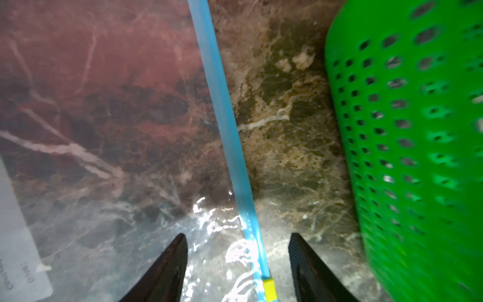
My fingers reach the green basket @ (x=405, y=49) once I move 59 mm right, 90 mm up and 5 mm forward.
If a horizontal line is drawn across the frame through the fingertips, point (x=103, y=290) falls below it.
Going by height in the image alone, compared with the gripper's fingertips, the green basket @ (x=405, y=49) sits higher.
